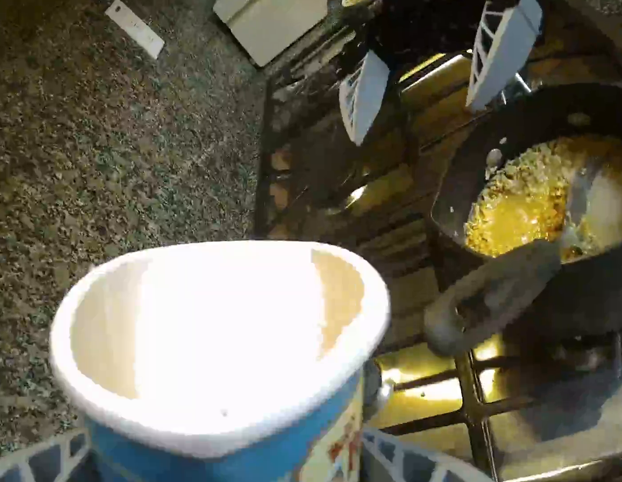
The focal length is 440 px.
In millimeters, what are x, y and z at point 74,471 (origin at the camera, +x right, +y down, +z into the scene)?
(-46, 45, 73)

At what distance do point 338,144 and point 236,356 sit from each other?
0.54 m

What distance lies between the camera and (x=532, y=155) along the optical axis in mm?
341

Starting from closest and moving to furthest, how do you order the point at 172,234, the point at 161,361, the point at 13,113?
1. the point at 161,361
2. the point at 13,113
3. the point at 172,234

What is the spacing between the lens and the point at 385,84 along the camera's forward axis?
1.106ft

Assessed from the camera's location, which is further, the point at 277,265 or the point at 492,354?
the point at 492,354

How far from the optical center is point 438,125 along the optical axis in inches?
20.90

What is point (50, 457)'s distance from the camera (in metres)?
0.08

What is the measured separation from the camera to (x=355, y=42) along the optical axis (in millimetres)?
334

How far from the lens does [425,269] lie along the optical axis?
41.3 centimetres

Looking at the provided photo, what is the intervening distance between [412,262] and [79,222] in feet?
1.16

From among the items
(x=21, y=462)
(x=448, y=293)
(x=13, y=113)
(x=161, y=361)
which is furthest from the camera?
(x=13, y=113)

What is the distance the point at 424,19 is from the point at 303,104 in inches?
20.03

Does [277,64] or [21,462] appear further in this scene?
[277,64]

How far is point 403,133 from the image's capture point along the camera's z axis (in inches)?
22.16

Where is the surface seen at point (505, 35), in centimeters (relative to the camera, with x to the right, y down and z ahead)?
(10.3, -10.8, 23.7)

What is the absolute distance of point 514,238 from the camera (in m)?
0.32

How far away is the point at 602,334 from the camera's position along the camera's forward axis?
11.44 inches

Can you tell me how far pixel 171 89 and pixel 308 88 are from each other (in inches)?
9.86

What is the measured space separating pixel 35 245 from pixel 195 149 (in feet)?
1.22

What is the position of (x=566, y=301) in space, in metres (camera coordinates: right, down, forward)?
(0.150, 0.033, 0.257)

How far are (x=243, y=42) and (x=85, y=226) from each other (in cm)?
76.5
